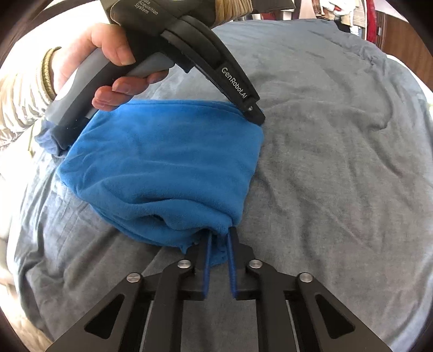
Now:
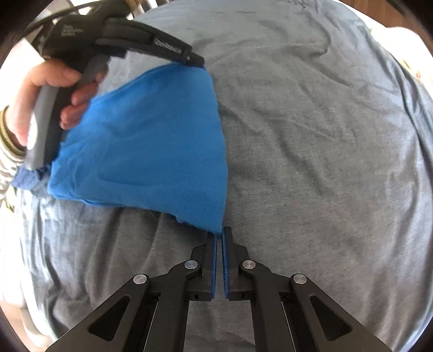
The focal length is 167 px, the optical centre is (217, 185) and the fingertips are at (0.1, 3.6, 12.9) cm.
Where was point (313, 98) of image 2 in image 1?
[358, 184]
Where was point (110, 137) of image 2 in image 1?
[133, 152]
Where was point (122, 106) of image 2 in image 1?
[159, 122]
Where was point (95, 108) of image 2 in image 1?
[132, 111]
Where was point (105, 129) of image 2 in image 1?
[132, 141]
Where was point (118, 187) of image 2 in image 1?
[123, 206]
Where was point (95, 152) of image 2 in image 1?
[114, 161]
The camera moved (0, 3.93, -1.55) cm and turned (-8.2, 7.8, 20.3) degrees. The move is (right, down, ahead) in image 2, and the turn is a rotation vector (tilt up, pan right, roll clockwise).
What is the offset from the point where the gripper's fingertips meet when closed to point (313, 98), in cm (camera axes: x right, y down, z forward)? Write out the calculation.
Same point in image 1: (358, 184)
Lens distortion: too large to triangulate
Estimated depth ≈ 15.9 cm
Right of the camera ≈ 11.8 cm
Down from the camera ≈ -10.8 cm
Offset = (right, down, depth) - fingertips = (11.8, -10.8, 15.9) - (0.1, 3.6, 12.9) = (11.7, -14.4, 3.0) cm
Would the fingertips close on that exact spot? no
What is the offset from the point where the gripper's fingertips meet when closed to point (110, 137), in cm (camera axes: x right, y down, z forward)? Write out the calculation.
Same point in image 1: (133, 152)
Lens distortion: too large to triangulate
Estimated depth ≈ 15.7 cm
Right of the camera ≈ -12.4 cm
Down from the camera ≈ -5.5 cm
Offset = (right, down, depth) - fingertips = (-12.4, -5.5, 15.7) - (0.1, 3.6, 12.9) = (-12.5, -9.1, 2.8) cm
Would the fingertips close on that exact spot? no
